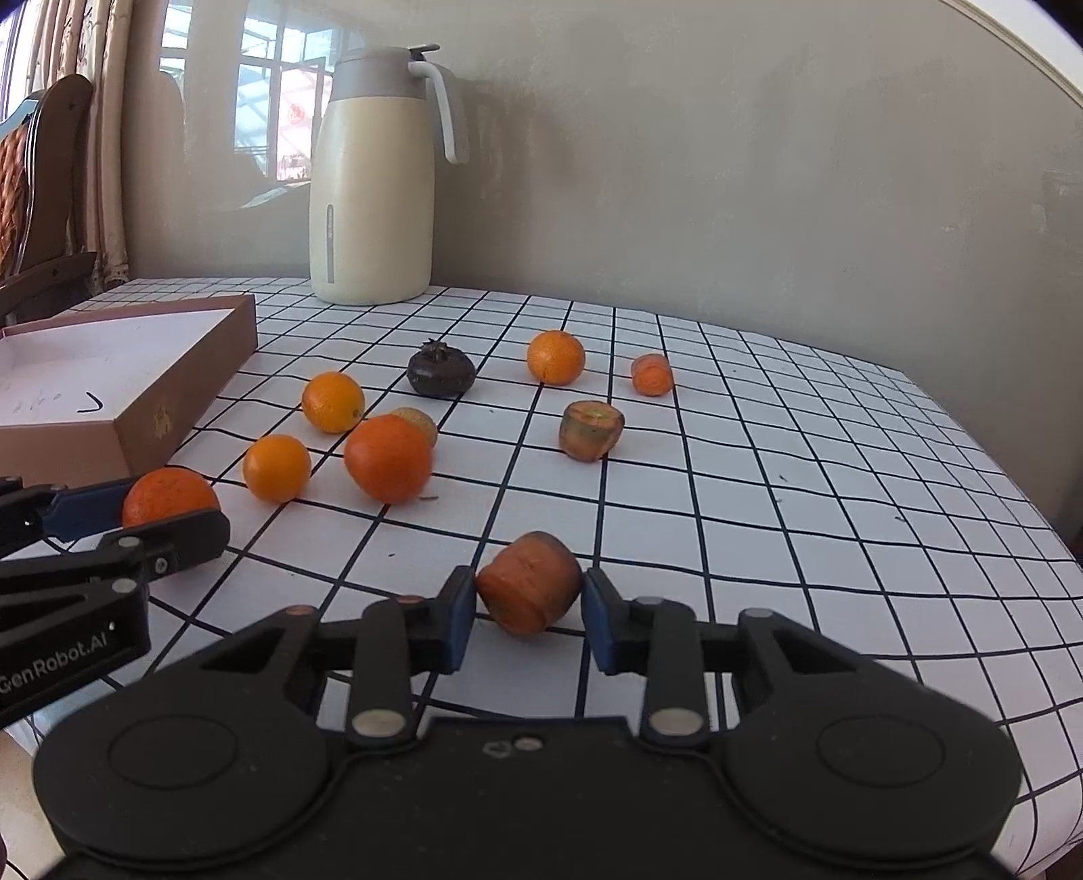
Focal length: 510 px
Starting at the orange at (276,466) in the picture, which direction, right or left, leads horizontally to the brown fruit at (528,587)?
Right.
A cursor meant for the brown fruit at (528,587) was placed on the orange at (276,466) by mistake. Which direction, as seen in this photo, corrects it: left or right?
Right.
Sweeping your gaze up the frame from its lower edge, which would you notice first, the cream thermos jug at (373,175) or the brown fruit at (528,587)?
The brown fruit.
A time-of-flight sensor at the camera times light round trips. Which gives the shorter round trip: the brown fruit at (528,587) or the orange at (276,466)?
The brown fruit.
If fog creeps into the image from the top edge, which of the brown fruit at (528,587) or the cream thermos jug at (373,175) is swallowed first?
The cream thermos jug.
